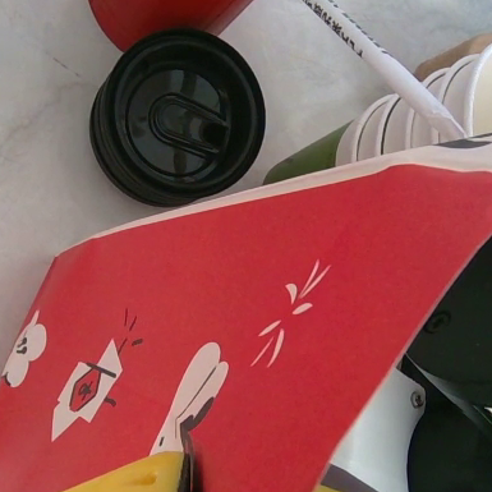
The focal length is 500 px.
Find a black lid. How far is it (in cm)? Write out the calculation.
Location: (176, 116)
Edge pixels: (93, 145), (258, 87)
Apparent span = √((258 − 93)² + (145 − 87)²) = 175 px
Real span ≈ 9.7 cm
Depth = focal length × real span / apparent span = 500 × 9.7 / 175 = 27.7 cm
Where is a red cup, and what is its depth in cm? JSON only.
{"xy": [130, 8], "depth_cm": 28.0}
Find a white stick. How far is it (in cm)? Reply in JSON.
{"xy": [423, 100], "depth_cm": 16.6}
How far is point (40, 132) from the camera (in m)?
0.290
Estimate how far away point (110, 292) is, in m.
0.170
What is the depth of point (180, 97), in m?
0.285
